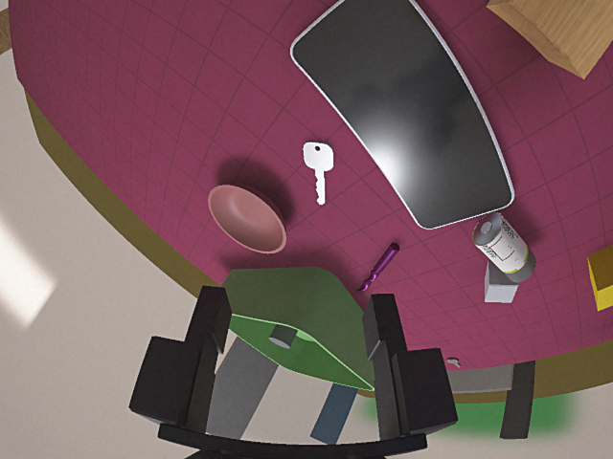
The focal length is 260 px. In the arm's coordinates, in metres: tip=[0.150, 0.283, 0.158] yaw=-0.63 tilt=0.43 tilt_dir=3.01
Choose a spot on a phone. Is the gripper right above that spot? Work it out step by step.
Phone: pixel (407, 107)
Where the gripper would land: (355, 182)
Offset right in the picture: about 0.019 m
Offset up in the picture: about 0.064 m
Picture right, in the arm's axes = (cos(yaw), sin(yaw)) = (cos(-0.63), sin(-0.63)) = (0.808, -0.589)
Picture up, in the arm's axes = (-sin(yaw), cos(yaw)) = (0.589, 0.808)
Move = offset right * picture right + offset up * picture up = 0.019 * (0.808, -0.589) + 0.064 * (0.589, 0.808) = (0.053, 0.041) m
Goal = tip + move = (0.150, 0.283) + (0.053, 0.041) = (0.203, 0.324) m
Length of the move = sqrt(0.053^2 + 0.041^2) = 0.067 m
Lined up (within 0.02 m)? 0.067 >= 0.02, so no
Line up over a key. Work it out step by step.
Key: pixel (319, 163)
Where the gripper would land: (355, 182)
Offset right in the picture: about -0.026 m
Offset up in the picture: about 0.009 m
Picture right, in the arm's axes = (cos(yaw), sin(yaw)) = (cos(-0.63), sin(-0.63)) = (0.808, -0.589)
Picture up, in the arm's axes = (-sin(yaw), cos(yaw)) = (0.589, 0.808)
Move = offset right * picture right + offset up * picture up = -0.026 * (0.808, -0.589) + 0.009 * (0.589, 0.808) = (-0.016, 0.023) m
Goal = tip + move = (0.150, 0.283) + (-0.016, 0.023) = (0.134, 0.306) m
Length of the move = sqrt((-0.016)^2 + 0.023^2) = 0.028 m
Lined up before the move (within 0.02 m)? 0.028 >= 0.02, so no
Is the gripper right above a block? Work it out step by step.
Block: pixel (498, 285)
Where the gripper would land: (355, 182)
Offset right in the picture: about 0.126 m
Offset up in the picture: about -0.023 m
Picture right, in the arm's axes = (cos(yaw), sin(yaw)) = (cos(-0.63), sin(-0.63)) = (0.808, -0.589)
Picture up, in the arm's axes = (-sin(yaw), cos(yaw)) = (0.589, 0.808)
Move = offset right * picture right + offset up * picture up = 0.126 * (0.808, -0.589) + (-0.023) * (0.589, 0.808) = (0.088, -0.093) m
Goal = tip + move = (0.150, 0.283) + (0.088, -0.093) = (0.238, 0.190) m
Length of the move = sqrt(0.088^2 + (-0.093)^2) = 0.128 m
Lined up (within 0.02 m)? 0.128 >= 0.02, so no
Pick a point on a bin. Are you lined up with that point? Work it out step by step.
Bin: pixel (306, 312)
Where the gripper would land: (355, 182)
Offset right in the picture: about -0.008 m
Offset up in the picture: about -0.120 m
Picture right, in the arm's axes = (cos(yaw), sin(yaw)) = (cos(-0.63), sin(-0.63)) = (0.808, -0.589)
Picture up, in the arm's axes = (-sin(yaw), cos(yaw)) = (0.589, 0.808)
Move = offset right * picture right + offset up * picture up = -0.008 * (0.808, -0.589) + (-0.120) * (0.589, 0.808) = (-0.077, -0.092) m
Goal = tip + move = (0.150, 0.283) + (-0.077, -0.092) = (0.073, 0.191) m
Length of the move = sqrt((-0.077)^2 + (-0.092)^2) = 0.120 m
Lined up (within 0.02 m)? 0.120 >= 0.02, so no
